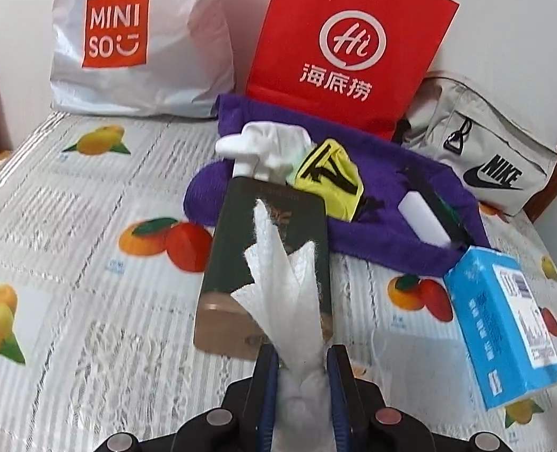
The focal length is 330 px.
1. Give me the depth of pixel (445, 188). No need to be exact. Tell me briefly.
The camera is separated from pixel (445, 188) by 17in.
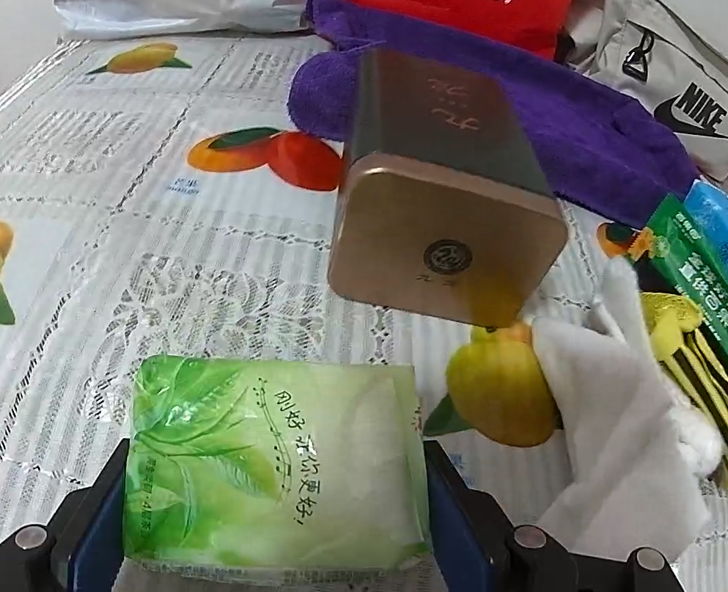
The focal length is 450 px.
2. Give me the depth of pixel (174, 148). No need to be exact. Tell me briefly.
The camera is separated from pixel (174, 148) by 9in.
